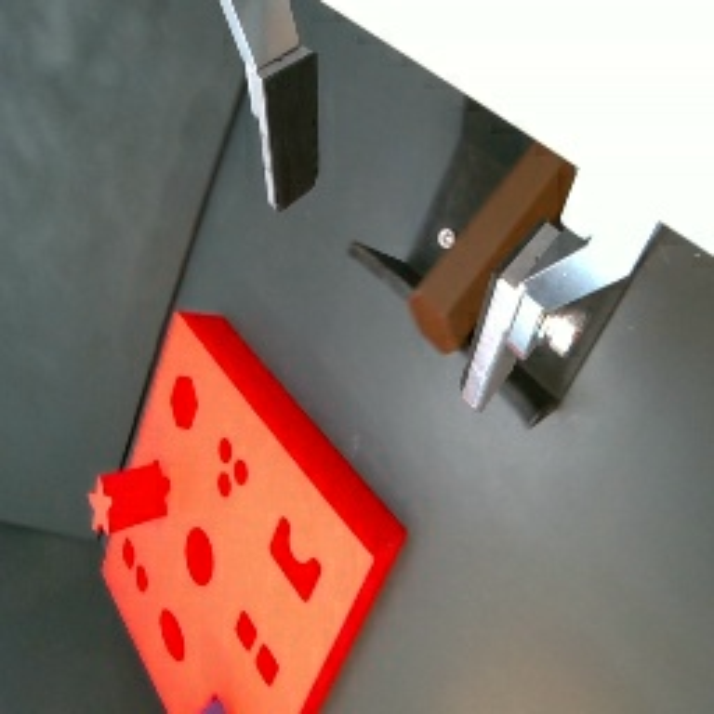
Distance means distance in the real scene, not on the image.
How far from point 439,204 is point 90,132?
1.016 feet

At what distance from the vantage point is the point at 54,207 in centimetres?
39.6

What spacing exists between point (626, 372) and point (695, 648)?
11.0 centimetres

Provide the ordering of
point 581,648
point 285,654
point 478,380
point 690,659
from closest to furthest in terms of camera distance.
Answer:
point 478,380
point 690,659
point 581,648
point 285,654

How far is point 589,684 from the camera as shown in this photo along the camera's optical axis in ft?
0.812

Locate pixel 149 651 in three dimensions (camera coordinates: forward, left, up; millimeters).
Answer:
(393, 181, -198)

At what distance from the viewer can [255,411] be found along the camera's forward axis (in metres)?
0.321

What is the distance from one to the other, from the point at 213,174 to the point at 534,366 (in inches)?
12.48

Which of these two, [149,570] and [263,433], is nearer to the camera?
[263,433]

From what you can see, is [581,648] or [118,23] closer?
[581,648]

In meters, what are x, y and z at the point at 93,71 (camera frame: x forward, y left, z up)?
(0.365, 0.215, 0.183)

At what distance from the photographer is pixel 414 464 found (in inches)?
12.08

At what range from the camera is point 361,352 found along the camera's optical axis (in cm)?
33.0

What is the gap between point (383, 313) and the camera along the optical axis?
319 mm

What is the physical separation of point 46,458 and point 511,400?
49.6 cm

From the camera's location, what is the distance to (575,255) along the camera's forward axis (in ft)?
0.293

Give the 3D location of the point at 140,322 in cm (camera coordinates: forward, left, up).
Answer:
(44.6, 21.3, 2.9)

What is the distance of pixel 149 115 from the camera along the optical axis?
1.257 ft

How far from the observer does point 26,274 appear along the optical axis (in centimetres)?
41.1

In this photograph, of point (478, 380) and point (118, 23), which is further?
point (118, 23)

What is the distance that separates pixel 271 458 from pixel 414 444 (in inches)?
3.98

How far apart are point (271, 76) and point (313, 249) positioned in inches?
8.52

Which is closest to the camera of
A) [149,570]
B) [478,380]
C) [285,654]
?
[478,380]
